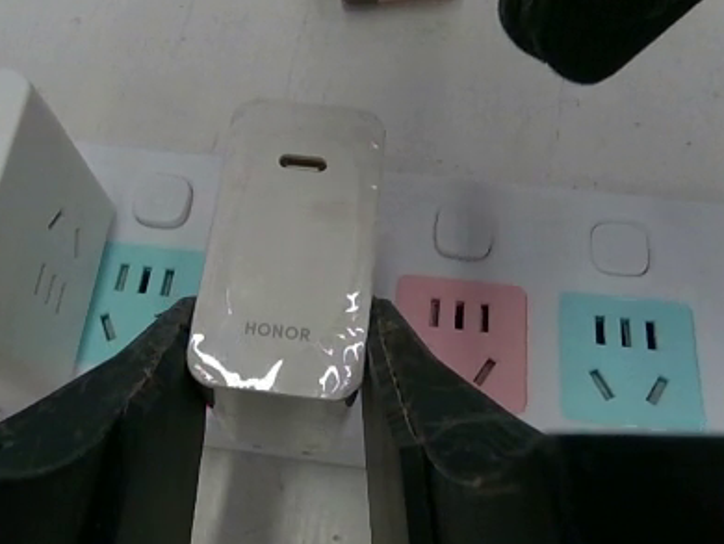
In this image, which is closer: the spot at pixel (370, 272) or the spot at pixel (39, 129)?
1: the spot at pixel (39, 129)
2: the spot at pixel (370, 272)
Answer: 2
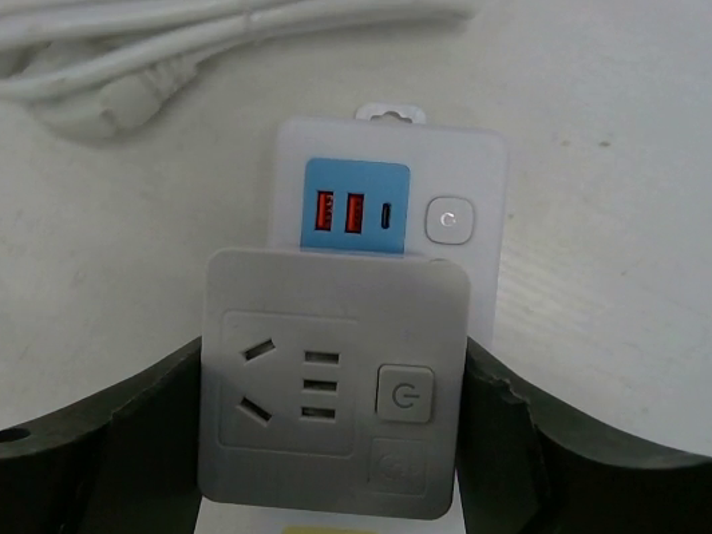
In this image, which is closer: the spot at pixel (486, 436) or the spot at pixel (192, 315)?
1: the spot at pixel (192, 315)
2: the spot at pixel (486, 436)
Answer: 2
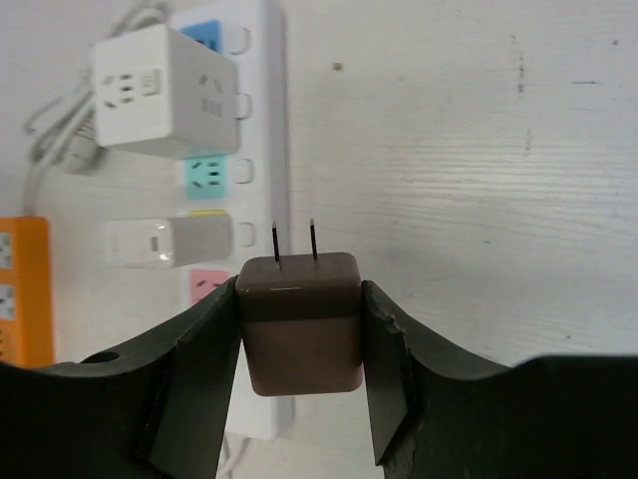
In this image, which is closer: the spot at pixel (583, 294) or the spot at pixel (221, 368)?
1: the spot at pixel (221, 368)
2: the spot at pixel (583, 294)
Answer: 1
